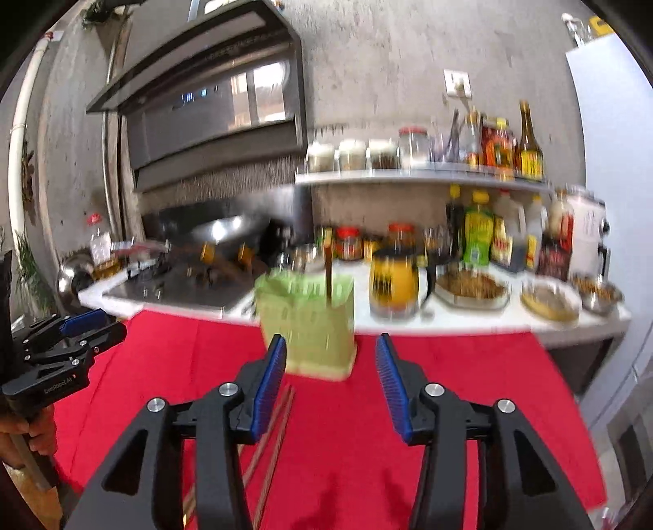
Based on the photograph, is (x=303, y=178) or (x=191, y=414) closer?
(x=191, y=414)

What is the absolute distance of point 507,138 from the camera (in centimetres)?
51.9

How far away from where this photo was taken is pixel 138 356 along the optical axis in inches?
15.80

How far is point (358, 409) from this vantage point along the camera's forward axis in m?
0.302

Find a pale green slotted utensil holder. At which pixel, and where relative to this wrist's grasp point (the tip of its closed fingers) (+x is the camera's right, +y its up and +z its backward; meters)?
(308, 324), offset (-0.030, -0.025, -0.208)

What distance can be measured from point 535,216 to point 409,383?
2.733 ft

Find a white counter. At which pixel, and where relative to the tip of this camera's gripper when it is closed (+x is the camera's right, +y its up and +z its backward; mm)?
(469,318), offset (296, -47, -342)

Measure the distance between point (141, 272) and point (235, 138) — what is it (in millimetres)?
650

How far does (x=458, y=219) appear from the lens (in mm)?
700

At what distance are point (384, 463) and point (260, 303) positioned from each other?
0.873 feet

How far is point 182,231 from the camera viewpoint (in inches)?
38.67

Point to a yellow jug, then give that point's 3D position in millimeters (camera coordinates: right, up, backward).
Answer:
(392, 285), at (116, -13, -457)

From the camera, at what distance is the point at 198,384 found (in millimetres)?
349

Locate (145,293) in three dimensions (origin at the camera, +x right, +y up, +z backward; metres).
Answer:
(-0.622, -0.050, -0.681)

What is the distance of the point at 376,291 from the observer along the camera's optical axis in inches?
19.03

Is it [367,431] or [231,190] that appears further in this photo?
[231,190]

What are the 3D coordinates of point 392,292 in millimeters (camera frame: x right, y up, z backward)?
(119, -26, -461)

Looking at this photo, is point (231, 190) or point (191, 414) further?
point (231, 190)

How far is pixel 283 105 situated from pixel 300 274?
553 mm

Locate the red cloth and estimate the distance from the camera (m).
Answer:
(449, 367), 0.351 m

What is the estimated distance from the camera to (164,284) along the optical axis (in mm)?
675
